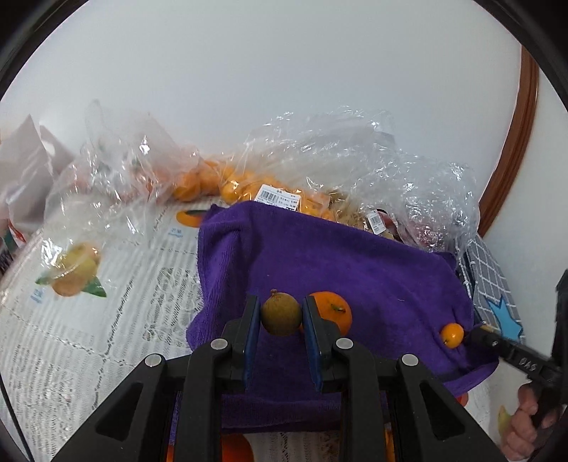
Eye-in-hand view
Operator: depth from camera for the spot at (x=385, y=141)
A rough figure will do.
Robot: The camera is 34 centimetres from the spot at (x=385, y=141).
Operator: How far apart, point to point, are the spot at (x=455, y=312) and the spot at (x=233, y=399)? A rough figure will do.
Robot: approx 31 centimetres
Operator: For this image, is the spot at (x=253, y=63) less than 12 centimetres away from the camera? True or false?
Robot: False.
